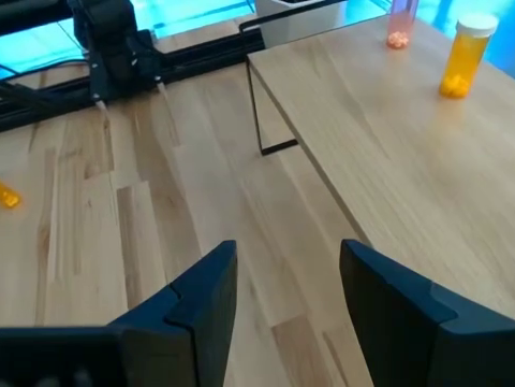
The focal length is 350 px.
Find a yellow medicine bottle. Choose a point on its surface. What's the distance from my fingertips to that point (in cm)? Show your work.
Where the fingertips would meet: pixel (294, 253), depth ≈ 10.9 cm
Yellow medicine bottle: pixel (476, 25), depth ≈ 25.2 cm
Forward = object depth − fingertip depth = 25.2 − 10.9 = 14.3 cm
Right of the fingertips ≈ 14.8 cm
Down from the fingertips ≈ -14.2 cm
Distance = √(forward² + right² + down²) = √(14.3² + 14.8² + (-14.2)²) = 25.0 cm
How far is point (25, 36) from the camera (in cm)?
82.2
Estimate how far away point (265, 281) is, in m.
0.366
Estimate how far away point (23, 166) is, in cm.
52.5
